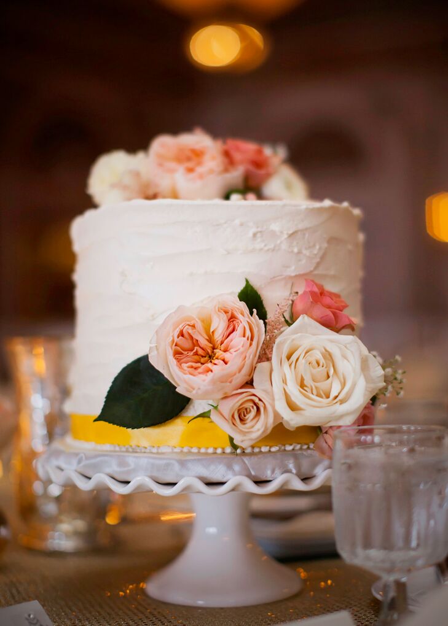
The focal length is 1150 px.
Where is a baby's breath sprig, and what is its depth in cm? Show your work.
Pixel: (390, 377)
Edge pixels: (385, 405), (395, 354)
Size in the image = √((395 − 385)² + (405 − 354)²) = 52 px
Real size ≈ 3.4 cm
Depth = focal length × real size ÷ size in the image = 1150 × 3.4 ÷ 52 = 75.2 cm
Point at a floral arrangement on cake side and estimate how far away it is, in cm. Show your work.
Pixel: (257, 369)
Edge pixels: (117, 377), (397, 362)
Size in the image = √((397 − 117)² + (377 − 362)²) = 280 px
Real size ≈ 17.5 cm
Depth = focal length × real size ÷ size in the image = 1150 × 17.5 ÷ 280 = 71.9 cm
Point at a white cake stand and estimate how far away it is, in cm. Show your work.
Pixel: (213, 533)
Edge pixels: (47, 452), (300, 583)
Size in the image = √((300 − 47)² + (583 − 452)²) = 285 px
Real size ≈ 20.4 cm
Depth = focal length × real size ÷ size in the image = 1150 × 20.4 ÷ 285 = 82.3 cm
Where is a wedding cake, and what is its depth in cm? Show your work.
Pixel: (215, 304)
Edge pixels: (155, 141), (267, 448)
Size in the image = √((267 − 155)² + (448 − 141)²) = 327 px
Real size ≈ 22.3 cm
Depth = focal length × real size ÷ size in the image = 1150 × 22.3 ÷ 327 = 78.4 cm
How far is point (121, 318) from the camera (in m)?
0.799
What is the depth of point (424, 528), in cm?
64.4
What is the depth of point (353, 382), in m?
0.701
